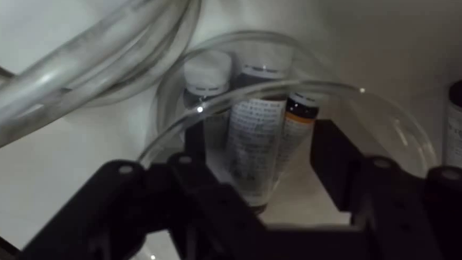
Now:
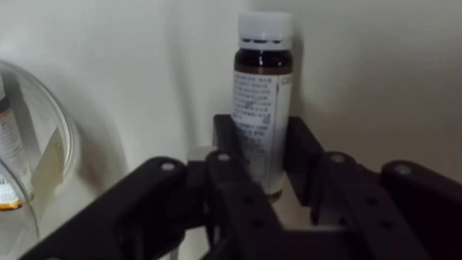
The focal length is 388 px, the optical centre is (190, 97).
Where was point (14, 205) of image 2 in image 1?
hidden
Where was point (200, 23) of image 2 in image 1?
out of view
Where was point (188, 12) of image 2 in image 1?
out of view
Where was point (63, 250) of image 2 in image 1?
on the gripper
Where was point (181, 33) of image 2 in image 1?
out of view
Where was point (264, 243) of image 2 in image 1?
on the gripper
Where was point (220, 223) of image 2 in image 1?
on the gripper
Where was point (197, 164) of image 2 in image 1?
on the gripper
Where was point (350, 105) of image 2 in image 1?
out of view
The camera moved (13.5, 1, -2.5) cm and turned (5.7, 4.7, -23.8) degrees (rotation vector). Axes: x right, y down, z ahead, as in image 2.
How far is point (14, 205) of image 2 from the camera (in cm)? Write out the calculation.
In image 1: hidden, so can't triangulate
Depth by eye ~ 21.8 cm
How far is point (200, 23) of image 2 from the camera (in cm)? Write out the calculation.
In image 1: out of view, so can't triangulate
Depth by eye ~ 19.7 cm
